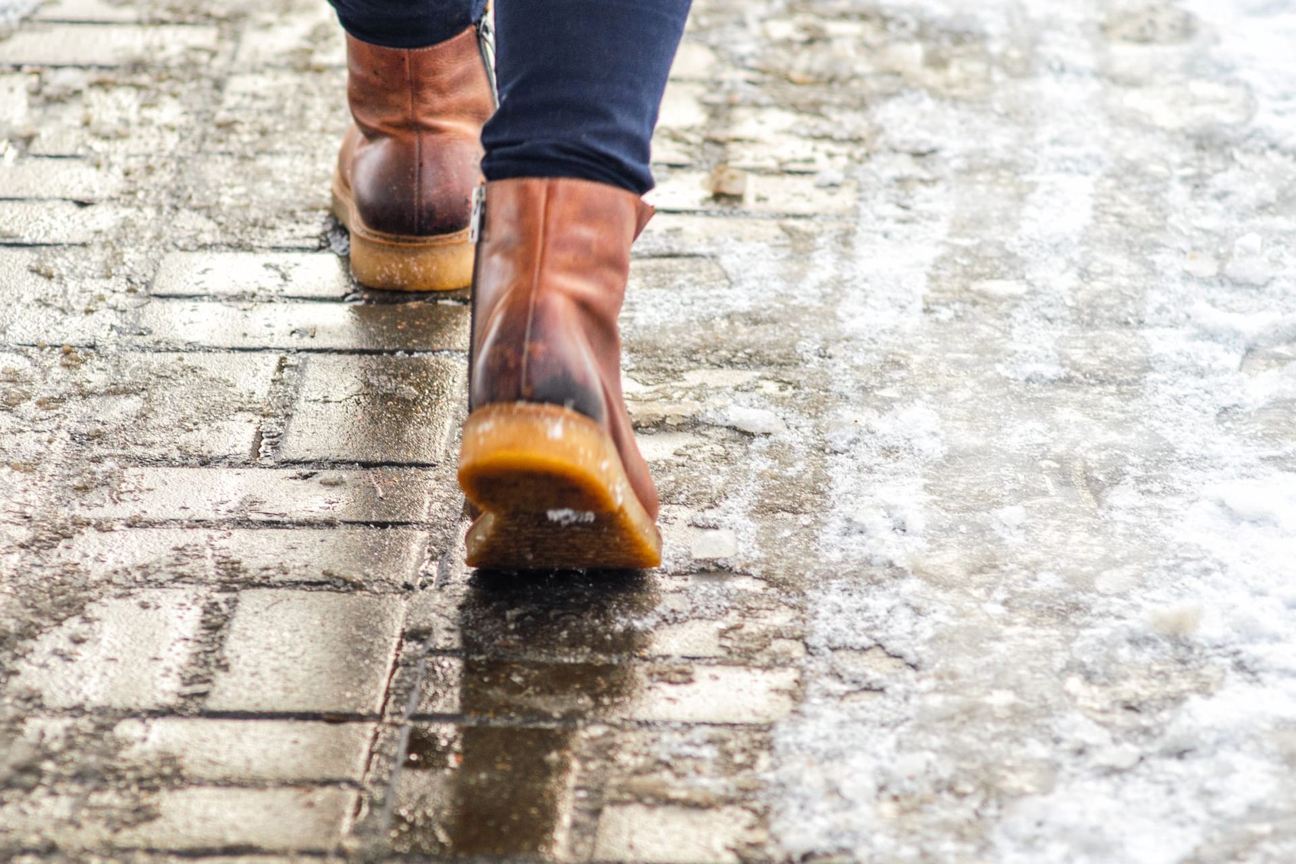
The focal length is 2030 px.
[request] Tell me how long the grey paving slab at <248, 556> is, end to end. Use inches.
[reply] 8.4
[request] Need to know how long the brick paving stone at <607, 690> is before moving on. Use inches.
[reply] 7.5
